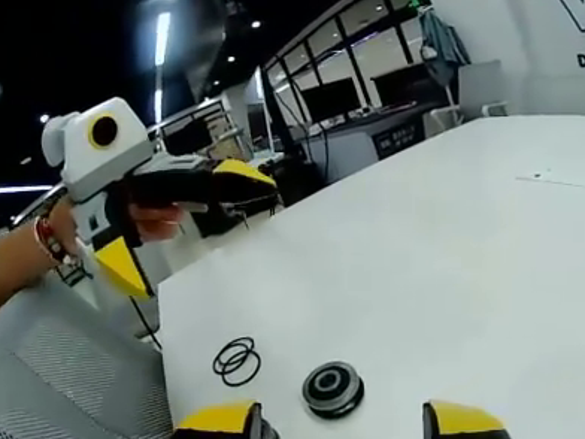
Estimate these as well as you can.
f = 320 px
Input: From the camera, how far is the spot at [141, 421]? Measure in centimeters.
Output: Around 23.6 centimeters
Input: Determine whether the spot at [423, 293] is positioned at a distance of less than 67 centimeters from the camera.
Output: Yes
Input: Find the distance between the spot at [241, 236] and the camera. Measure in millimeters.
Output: Around 694 millimeters
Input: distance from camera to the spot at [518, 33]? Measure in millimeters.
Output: Around 1565 millimeters
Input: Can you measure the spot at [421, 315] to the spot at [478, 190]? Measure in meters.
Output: Around 0.289 meters
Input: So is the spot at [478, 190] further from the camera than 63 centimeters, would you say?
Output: No
